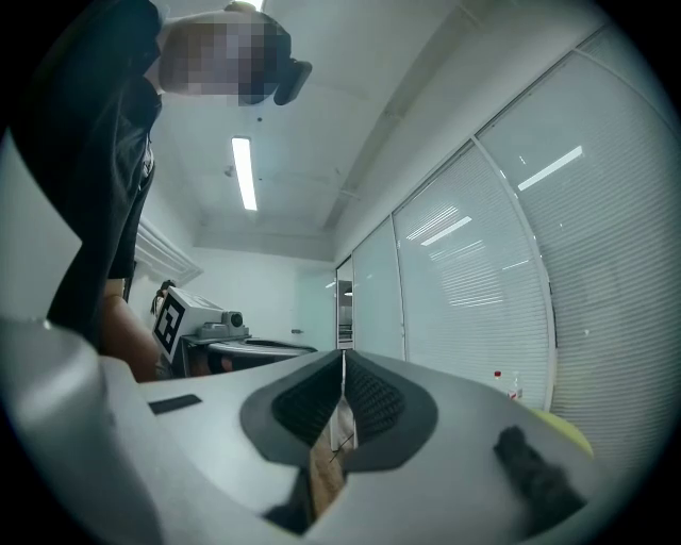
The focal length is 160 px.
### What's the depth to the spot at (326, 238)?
383.7 centimeters

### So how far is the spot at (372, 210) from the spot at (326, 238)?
183.9 centimeters

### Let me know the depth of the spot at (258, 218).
340.1 centimeters

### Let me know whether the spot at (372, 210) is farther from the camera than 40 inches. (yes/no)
yes

